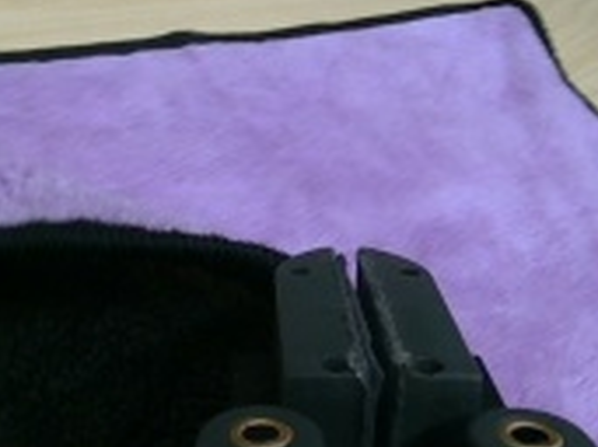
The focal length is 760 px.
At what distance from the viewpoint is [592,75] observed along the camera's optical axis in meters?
0.411

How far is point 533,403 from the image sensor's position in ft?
0.718

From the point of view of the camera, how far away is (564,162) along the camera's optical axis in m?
0.321

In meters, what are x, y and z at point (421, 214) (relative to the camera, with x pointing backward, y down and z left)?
(-0.256, -0.003, -0.041)

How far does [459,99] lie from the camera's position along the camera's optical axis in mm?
319

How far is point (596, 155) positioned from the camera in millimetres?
338

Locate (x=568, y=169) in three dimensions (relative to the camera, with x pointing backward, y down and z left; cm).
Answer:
(-31.9, -2.2, -11.1)

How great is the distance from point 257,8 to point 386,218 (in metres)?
0.115

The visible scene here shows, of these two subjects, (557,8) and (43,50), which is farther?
(557,8)

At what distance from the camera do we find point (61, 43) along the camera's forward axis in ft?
0.803

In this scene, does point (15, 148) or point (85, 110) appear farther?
point (85, 110)

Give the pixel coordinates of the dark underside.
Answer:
[78,382]

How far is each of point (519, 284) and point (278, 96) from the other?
104 millimetres

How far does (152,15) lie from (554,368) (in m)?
0.183

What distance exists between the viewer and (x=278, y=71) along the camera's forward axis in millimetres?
277

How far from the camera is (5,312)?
149 millimetres

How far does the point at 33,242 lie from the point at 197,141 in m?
0.095

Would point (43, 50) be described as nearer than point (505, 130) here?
Yes
